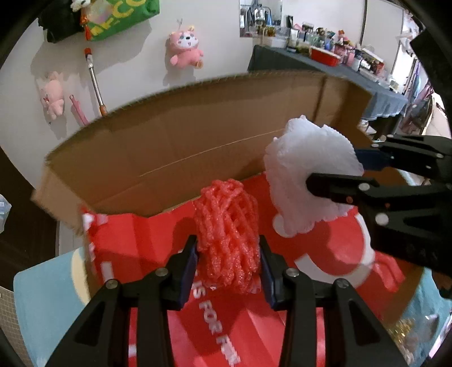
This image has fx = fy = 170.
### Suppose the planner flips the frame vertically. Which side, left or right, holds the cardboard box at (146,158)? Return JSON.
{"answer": "left"}

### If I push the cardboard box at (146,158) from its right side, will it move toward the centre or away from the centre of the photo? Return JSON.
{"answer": "away from the centre"}

